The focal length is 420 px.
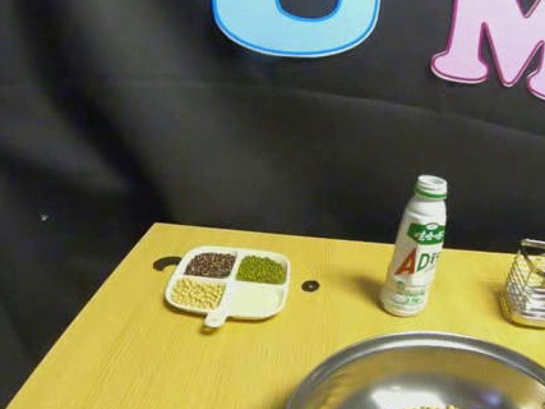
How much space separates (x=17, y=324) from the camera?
0.730 metres

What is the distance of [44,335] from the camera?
754mm

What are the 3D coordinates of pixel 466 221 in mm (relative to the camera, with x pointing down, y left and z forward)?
(32, -379, 736)

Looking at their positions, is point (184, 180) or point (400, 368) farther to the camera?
point (184, 180)

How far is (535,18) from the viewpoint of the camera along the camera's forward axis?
57.3 cm

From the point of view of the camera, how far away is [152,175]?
0.696m

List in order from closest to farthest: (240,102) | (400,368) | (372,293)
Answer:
(400,368), (372,293), (240,102)

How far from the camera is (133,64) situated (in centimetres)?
62.7

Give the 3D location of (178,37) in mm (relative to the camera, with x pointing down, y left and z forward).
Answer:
(-317, 156, 618)

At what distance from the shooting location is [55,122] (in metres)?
0.645

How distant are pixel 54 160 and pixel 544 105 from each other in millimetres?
927

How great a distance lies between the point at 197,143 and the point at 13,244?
44.7 cm

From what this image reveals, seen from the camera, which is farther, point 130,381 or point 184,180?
point 184,180

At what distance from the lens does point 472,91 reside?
648 millimetres

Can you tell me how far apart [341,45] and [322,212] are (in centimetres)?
33.9

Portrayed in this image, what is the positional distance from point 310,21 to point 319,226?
16.39 inches

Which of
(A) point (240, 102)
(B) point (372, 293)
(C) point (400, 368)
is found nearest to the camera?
(C) point (400, 368)

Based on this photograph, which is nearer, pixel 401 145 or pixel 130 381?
pixel 130 381

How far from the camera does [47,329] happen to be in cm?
75.8

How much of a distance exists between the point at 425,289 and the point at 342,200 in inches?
11.08

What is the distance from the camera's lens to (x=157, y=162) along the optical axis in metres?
0.688

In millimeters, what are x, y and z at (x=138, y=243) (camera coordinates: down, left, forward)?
(73, 231, 672)

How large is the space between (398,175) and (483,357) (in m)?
0.445
